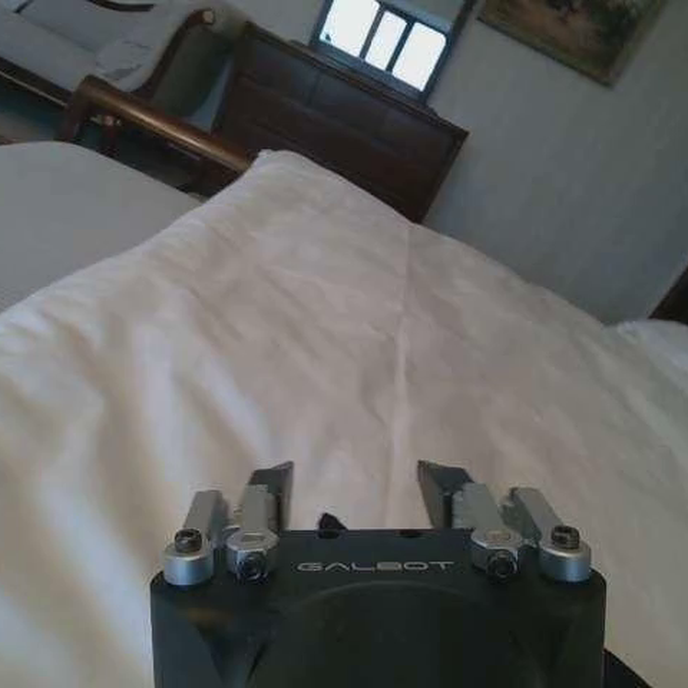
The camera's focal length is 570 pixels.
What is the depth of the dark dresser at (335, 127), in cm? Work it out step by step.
Physical span ~ 113.2 cm
Opposite edges: (232, 76), (442, 181)
Span in pixels = sqrt((442 - 232)**2 + (181 - 76)**2) = 235 px
Distance from the camera = focal length * physical span / span in pixels = 570 * 113.2 / 235 = 274.6 cm
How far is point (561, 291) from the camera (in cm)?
340.8
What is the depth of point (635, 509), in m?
0.52
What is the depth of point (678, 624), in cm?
39.8
